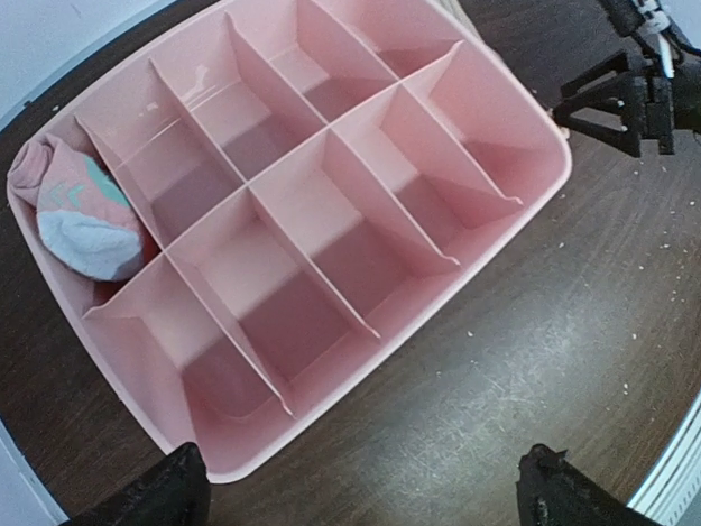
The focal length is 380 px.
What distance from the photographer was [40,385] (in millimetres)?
223

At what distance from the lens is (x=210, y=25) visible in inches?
8.15

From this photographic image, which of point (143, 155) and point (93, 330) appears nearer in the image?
point (93, 330)

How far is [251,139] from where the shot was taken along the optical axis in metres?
0.27

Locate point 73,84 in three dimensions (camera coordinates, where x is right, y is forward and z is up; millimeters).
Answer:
(-259, 262, 169)

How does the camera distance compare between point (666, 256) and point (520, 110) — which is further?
point (666, 256)

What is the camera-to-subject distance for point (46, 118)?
0.835 ft

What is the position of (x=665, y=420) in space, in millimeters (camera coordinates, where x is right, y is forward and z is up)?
(354, 295, -173)

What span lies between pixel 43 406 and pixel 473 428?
1.150ft

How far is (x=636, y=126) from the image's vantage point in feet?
0.69

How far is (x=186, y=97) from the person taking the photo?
0.25m

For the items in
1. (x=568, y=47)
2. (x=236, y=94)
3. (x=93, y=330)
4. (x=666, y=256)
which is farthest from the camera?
(x=568, y=47)

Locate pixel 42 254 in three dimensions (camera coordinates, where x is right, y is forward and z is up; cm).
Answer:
(-17.2, 16.3, 0.7)

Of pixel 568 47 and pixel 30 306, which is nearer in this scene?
pixel 30 306

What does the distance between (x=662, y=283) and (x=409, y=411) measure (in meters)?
0.32

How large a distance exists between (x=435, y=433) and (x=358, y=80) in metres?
0.27

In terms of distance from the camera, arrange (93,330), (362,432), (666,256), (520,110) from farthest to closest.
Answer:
(666,256) > (362,432) > (520,110) > (93,330)

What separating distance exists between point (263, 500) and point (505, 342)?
0.738ft

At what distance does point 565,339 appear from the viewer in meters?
0.29

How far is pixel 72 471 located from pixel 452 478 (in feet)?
1.02

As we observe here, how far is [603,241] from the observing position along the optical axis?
310mm

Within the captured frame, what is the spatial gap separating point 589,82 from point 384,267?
0.847 ft

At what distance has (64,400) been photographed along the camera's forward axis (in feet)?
0.74
